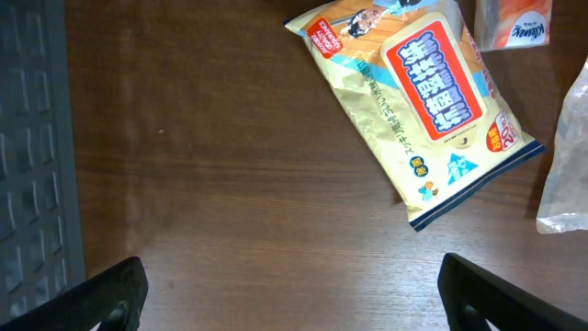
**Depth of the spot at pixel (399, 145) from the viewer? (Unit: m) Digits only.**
0.257

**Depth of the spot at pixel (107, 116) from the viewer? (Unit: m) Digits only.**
0.262

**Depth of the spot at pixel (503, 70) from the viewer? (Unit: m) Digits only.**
0.273

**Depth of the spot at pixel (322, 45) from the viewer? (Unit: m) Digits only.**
0.230

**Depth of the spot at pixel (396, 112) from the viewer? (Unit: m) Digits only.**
0.250

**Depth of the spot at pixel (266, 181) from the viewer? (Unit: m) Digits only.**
0.285

